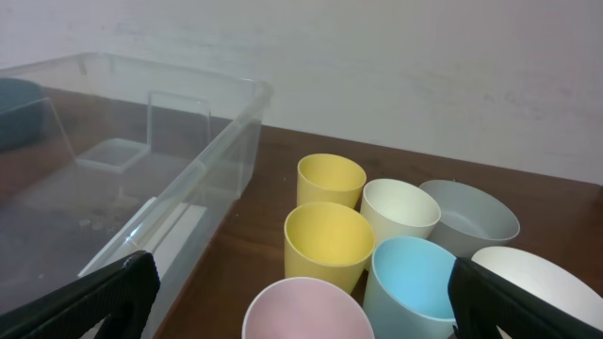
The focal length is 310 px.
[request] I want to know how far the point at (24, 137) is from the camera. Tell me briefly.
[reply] The depth is 34.0cm.
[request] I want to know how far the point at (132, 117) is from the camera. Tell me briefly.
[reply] The depth is 45.5cm.
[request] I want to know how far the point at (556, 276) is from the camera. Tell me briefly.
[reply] The depth is 30.0cm.
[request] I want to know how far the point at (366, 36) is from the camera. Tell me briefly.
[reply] The depth is 52.3cm.
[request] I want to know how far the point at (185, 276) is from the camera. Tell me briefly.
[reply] The depth is 28.3cm.
